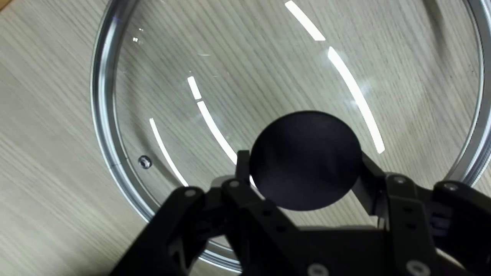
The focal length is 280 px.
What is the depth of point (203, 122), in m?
0.23
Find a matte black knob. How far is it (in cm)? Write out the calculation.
Pixel: (305, 152)
Edge pixels: (249, 160), (361, 160)
Size in the image = 361 - 249 = 112 px
Actual size: about 5.8 cm
Depth = focal length * actual size / size in the image = 280 * 5.8 / 112 = 14.5 cm
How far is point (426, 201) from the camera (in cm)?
11.7
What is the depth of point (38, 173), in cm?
24.9
